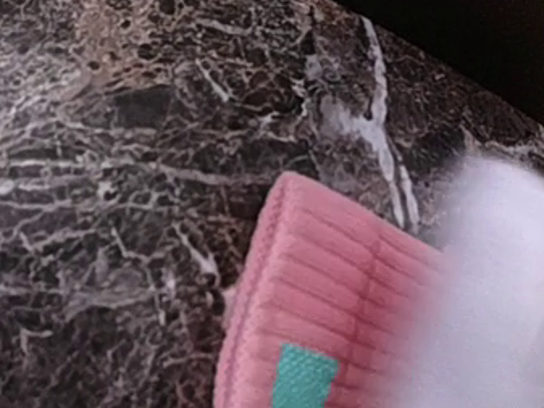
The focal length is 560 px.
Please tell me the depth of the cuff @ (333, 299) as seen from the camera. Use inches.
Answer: ~4.4 inches
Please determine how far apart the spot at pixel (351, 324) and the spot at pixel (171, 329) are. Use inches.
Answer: ~1.4 inches
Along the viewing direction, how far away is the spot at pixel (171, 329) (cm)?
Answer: ~10.2 centimetres
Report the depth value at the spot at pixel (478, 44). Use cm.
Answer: ~15.1 centimetres
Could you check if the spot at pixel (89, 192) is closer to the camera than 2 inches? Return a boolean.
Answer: False
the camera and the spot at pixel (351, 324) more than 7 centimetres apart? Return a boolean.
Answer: True
